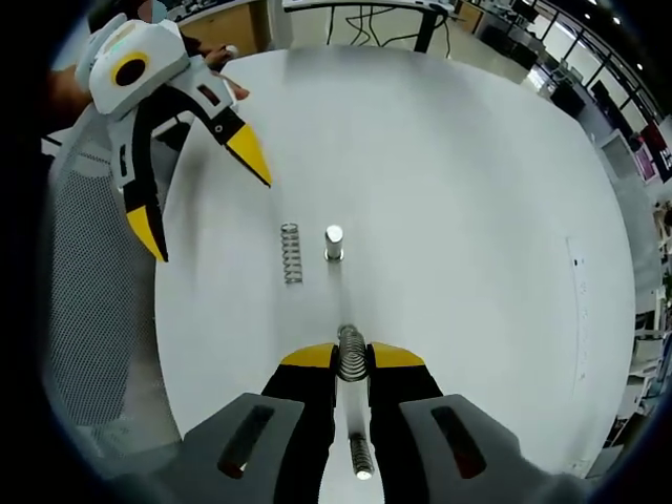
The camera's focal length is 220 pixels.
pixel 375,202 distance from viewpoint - 21.1 centimeters
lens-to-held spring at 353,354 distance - 11.1 centimeters
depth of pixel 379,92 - 26.5 centimeters
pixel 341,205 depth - 20.8 centimeters
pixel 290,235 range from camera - 19.6 centimeters
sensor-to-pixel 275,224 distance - 20.0 centimeters
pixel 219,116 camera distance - 11.9 centimeters
